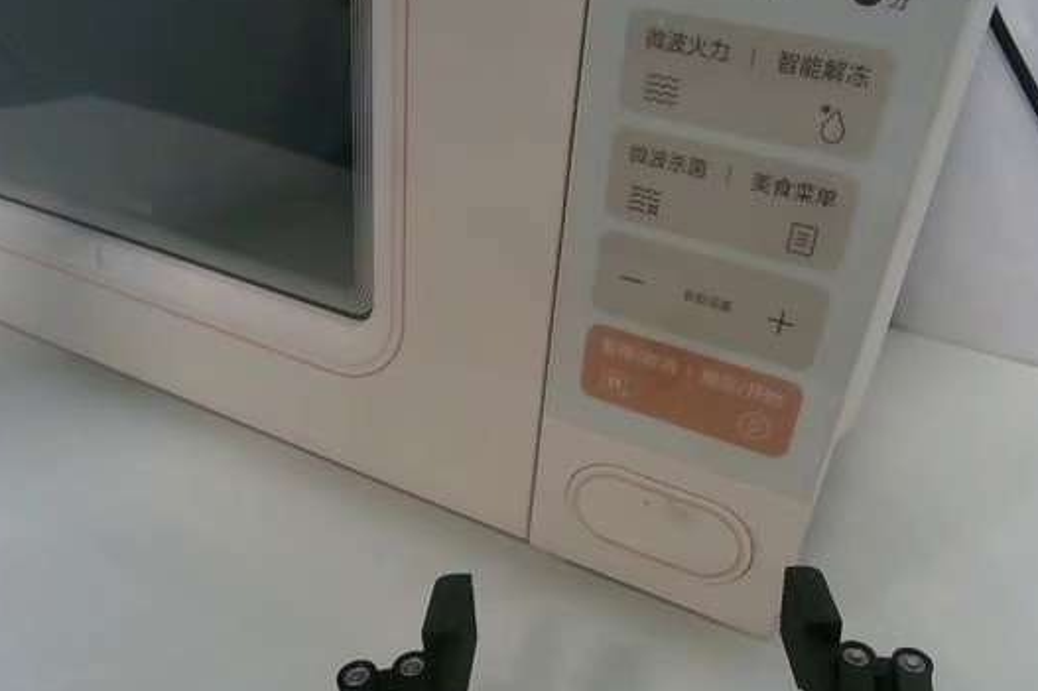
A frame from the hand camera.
Prompt: Let me know the depth of the button at (639, 514). Roughly is fine. Tell me briefly.
Response: I'd estimate 23 centimetres.

Prompt: Longest side of the button at (639, 514) — how long? Roughly is fine. Tell me briefly.
Response: Roughly 6 centimetres.

